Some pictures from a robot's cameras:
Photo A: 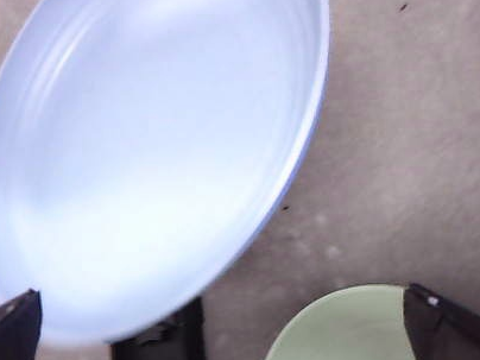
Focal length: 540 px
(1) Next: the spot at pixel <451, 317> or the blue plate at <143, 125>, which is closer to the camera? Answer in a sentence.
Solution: Out of the spot at pixel <451, 317> and the blue plate at <143, 125>, closest to the camera is the spot at pixel <451, 317>.
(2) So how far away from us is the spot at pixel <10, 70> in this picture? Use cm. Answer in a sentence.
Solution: Along the camera's viewing axis, the spot at pixel <10, 70> is 30.5cm out.
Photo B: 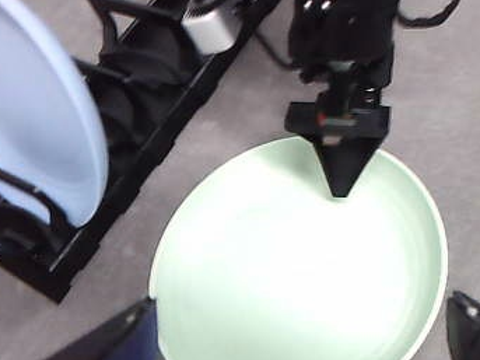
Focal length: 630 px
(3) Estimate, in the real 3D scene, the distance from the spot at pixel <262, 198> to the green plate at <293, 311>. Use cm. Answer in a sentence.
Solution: The spot at pixel <262, 198> and the green plate at <293, 311> sit about 9.3cm from each other.
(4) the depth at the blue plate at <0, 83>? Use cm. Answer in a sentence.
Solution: Measured from the camera, the blue plate at <0, 83> is 49.4cm away.
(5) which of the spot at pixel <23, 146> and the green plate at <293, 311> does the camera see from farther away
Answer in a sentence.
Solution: Of the pair the spot at pixel <23, 146> and the green plate at <293, 311>, the one farther out is the spot at pixel <23, 146>.
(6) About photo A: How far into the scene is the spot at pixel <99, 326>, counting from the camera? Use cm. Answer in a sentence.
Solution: Measured from the camera, the spot at pixel <99, 326> is 22.6cm away.
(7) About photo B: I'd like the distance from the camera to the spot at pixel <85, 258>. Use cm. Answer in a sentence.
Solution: From the lens, the spot at pixel <85, 258> is about 50.3cm away.
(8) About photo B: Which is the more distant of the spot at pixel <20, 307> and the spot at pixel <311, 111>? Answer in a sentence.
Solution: Between the spot at pixel <20, 307> and the spot at pixel <311, 111>, the more distant from the lens is the spot at pixel <20, 307>.
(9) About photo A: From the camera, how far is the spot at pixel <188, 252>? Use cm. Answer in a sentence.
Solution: The depth of the spot at pixel <188, 252> is 23.0cm.
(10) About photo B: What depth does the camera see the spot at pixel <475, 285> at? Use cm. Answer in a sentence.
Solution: The spot at pixel <475, 285> has a depth from the camera of 38.6cm.
